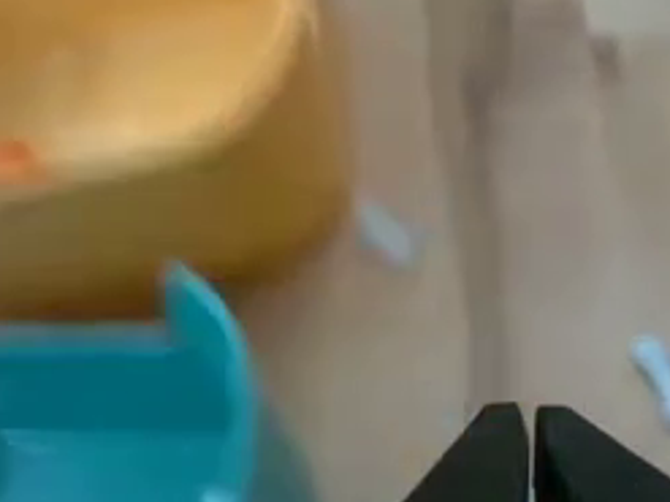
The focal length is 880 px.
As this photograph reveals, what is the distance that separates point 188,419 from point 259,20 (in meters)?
0.158

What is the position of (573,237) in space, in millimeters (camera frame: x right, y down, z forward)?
(72, -4, 257)

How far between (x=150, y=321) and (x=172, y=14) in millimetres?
124

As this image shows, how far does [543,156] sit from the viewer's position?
0.901 ft

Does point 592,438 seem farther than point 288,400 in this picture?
No

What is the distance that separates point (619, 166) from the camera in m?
0.264

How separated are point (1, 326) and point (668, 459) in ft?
0.704

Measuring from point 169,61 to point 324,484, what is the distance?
0.581 ft

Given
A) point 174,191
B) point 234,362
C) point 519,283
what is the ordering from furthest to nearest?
point 519,283
point 174,191
point 234,362

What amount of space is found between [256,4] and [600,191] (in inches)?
6.05

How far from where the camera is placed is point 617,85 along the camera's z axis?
0.279 meters

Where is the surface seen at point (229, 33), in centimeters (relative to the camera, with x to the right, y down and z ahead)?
(-3.8, -8.1, 33.9)

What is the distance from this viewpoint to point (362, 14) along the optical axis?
0.331 m

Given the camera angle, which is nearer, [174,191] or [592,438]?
[592,438]

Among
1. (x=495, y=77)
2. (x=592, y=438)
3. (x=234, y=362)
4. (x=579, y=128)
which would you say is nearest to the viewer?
(x=592, y=438)

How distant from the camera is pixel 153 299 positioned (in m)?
0.291

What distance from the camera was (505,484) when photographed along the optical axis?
7.9cm

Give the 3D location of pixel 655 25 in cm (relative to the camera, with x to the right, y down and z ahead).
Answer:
(10.7, -7.6, 28.6)

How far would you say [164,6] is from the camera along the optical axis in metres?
0.346

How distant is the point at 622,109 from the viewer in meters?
0.274

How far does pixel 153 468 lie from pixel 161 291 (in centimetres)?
5.7

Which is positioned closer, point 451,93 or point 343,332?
point 343,332

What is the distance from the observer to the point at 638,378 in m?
0.230
